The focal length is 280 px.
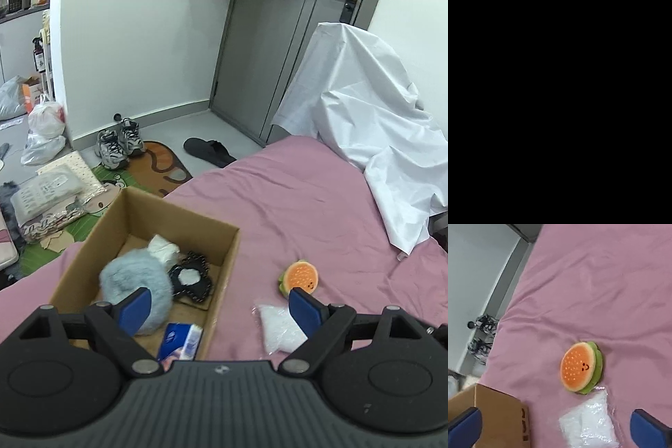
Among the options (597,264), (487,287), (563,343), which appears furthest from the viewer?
(487,287)

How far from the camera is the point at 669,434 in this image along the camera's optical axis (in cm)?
9.4

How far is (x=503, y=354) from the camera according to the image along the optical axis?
488mm

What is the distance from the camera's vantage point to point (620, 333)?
337 millimetres

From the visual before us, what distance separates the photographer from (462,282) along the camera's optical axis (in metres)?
1.446

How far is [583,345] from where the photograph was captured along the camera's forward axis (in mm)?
339

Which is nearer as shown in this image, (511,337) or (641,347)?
(641,347)

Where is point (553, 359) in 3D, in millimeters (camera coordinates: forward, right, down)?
(395, -9, 33)

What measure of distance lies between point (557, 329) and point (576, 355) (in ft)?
0.277

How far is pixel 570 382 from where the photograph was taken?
33.0 centimetres

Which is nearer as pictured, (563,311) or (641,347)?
(641,347)

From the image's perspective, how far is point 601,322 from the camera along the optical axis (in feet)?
1.203

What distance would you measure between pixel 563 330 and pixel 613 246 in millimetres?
158

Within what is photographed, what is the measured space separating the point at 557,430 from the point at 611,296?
0.635 ft

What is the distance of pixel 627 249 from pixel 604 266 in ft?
0.143

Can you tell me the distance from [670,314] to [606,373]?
0.101 meters

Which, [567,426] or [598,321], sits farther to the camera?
[598,321]

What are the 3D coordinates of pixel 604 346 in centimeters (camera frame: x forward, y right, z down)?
(34.0, 5.5, 1.3)

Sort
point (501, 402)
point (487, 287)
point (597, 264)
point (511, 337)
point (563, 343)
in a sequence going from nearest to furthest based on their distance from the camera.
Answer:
point (501, 402)
point (563, 343)
point (597, 264)
point (511, 337)
point (487, 287)

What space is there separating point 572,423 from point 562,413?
0.124 ft

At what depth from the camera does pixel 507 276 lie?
163.3 cm

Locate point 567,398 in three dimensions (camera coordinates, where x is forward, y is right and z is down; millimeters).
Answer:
(351, 9, 80)

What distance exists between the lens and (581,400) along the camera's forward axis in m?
0.334
